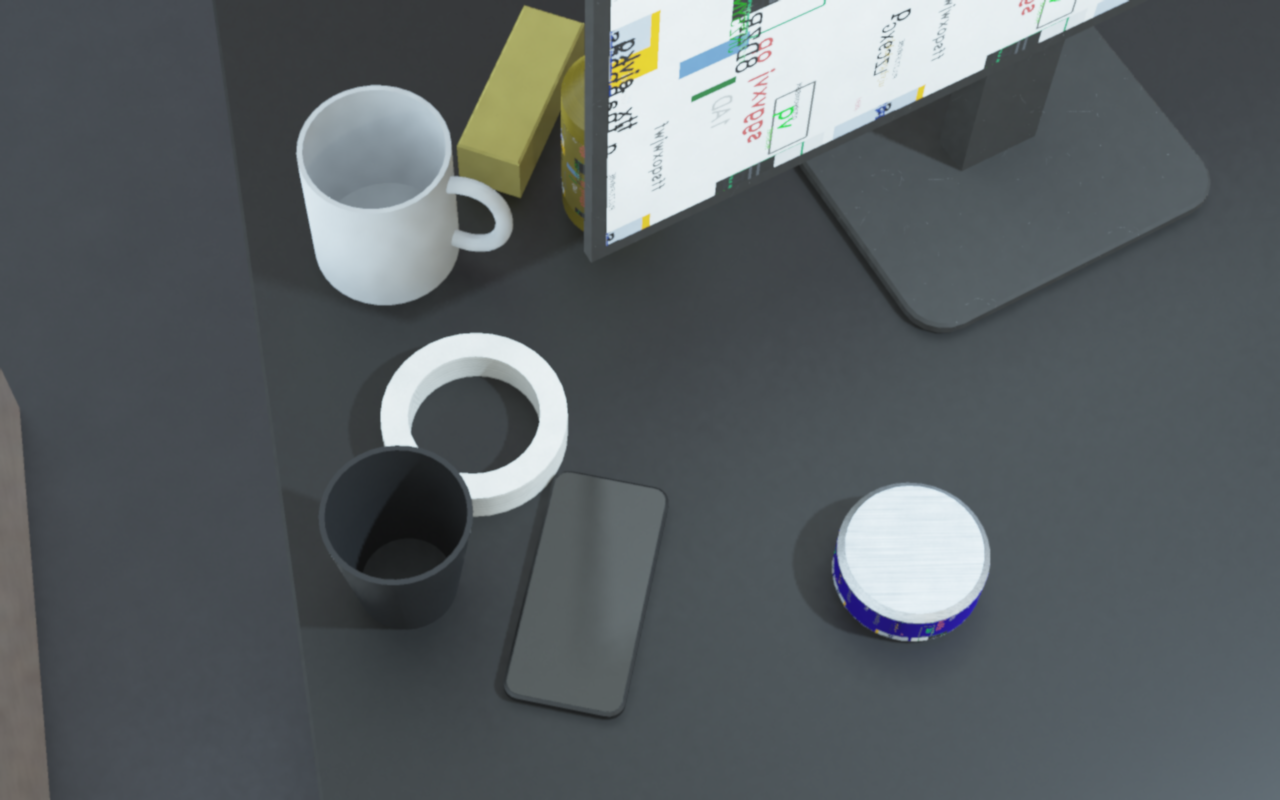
[request] Could you check if the surface at 28,173 is closer to the camera than 1 meter? Reply YES or NO.
[reply] NO.
[request] What's the depth to the mug at 385,170, in m?
[reply] Around 1.38 meters.
[request] How far away from the viewer does the monitor at 908,185 sit, in m?
[reply] Around 1.39 meters.
[request] Guess how far the surface at 287,624 is from the lens. [m]
[reply] Around 2.01 meters.
[request] Ranking the surface at 267,472 and the block at 520,101 by distance from the camera, which comes out farther?
[reply] The surface at 267,472.
